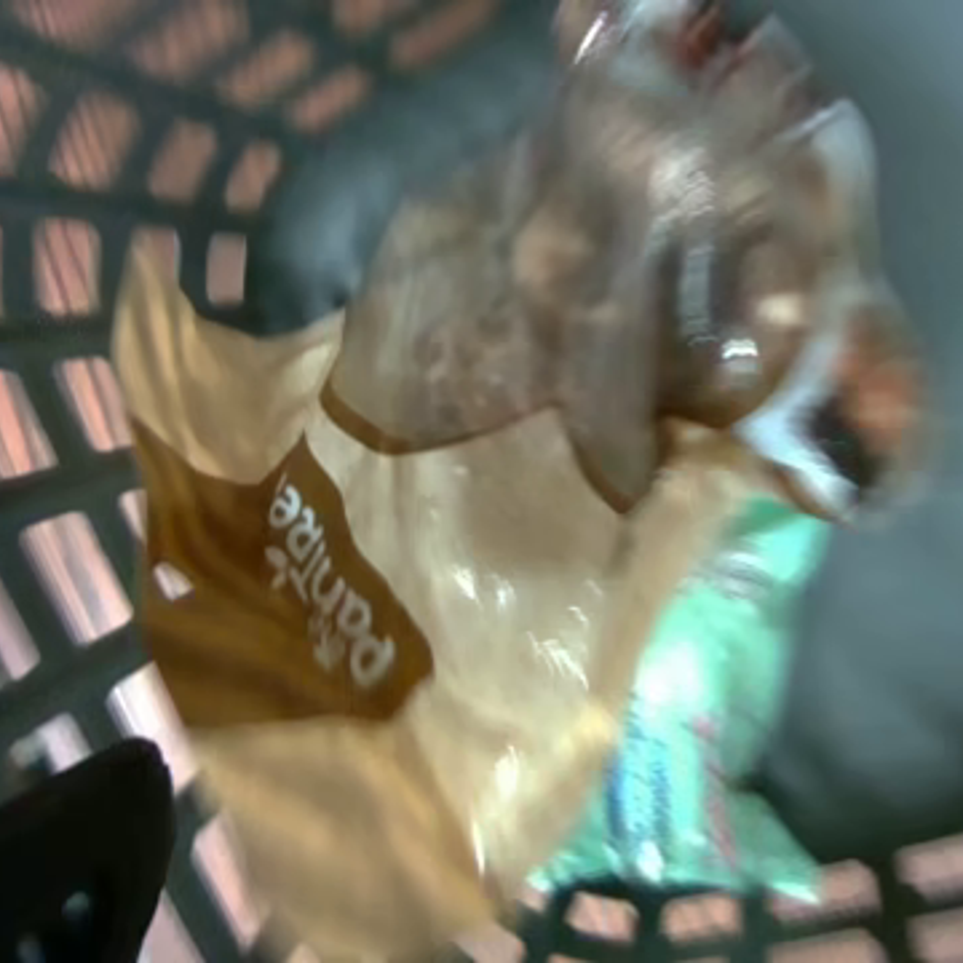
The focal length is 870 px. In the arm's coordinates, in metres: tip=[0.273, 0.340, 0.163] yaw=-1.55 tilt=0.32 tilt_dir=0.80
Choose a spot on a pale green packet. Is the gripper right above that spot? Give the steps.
Pale green packet: at (675, 833)
Going straight down, the gripper lands at: (703, 546)
Gap right in the image ~ -0.006 m
Gap up in the image ~ -0.079 m
Image right, in the arm's axes = (cos(yaw), sin(yaw)) = (cos(-1.55), sin(-1.55)) = (0.021, -1.000)
Image up, in the arm's axes = (-sin(yaw), cos(yaw)) = (1.000, 0.021)
Move = gap right * image right + gap up * image up = -0.006 * (0.021, -1.000) + (-0.079) * (1.000, 0.021) = (-0.079, 0.004) m
Target = tip + move = (0.273, 0.340) + (-0.079, 0.004) = (0.194, 0.344) m
Distance to move = sqrt((-0.079)**2 + 0.004**2) = 0.079 m
Lined up (within 0.02 m)? 0.079 >= 0.02, so no
